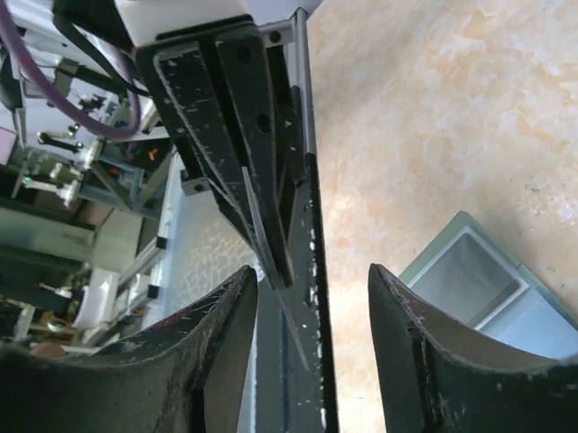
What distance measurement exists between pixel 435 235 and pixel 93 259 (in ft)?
18.093

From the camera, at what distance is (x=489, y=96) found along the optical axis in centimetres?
32.8

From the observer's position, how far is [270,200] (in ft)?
0.641

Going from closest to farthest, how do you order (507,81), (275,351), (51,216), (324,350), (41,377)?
(41,377) < (507,81) < (324,350) < (275,351) < (51,216)

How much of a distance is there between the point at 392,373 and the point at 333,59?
0.554 m

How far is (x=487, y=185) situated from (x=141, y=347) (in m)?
0.299

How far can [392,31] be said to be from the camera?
1.560 feet

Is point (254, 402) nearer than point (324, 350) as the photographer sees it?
No

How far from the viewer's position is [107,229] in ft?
17.263

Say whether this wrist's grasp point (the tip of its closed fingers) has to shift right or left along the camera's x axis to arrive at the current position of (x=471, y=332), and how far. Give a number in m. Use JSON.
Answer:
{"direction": "right", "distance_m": 0.031}

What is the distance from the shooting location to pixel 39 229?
5.350 meters

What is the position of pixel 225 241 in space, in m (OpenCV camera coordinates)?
(-0.106, 0.042, 0.672)

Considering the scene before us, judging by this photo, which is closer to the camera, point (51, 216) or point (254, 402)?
point (254, 402)

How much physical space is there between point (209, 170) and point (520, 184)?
22.6 centimetres

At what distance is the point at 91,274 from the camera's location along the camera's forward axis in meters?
4.942

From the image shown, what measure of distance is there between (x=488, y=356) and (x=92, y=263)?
569.9 centimetres

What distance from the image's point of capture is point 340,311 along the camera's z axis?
39.9 cm

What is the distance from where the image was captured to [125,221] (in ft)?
16.458

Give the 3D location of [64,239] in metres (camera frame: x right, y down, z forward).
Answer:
(-3.034, 0.314, 5.550)

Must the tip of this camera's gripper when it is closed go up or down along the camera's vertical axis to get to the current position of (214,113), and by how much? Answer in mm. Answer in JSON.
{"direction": "up", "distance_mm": 71}

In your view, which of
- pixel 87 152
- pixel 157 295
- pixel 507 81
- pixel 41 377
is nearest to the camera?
pixel 41 377

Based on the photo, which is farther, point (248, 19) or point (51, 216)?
point (51, 216)

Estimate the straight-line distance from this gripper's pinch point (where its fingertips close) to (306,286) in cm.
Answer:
31.5

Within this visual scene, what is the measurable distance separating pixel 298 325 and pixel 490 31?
36.0cm

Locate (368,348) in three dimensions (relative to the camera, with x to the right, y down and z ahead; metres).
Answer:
(0.074, 0.122, 0.353)

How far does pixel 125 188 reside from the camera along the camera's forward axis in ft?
13.606

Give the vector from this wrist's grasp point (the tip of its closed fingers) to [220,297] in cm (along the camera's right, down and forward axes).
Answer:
(-2.8, 0.1, -4.0)
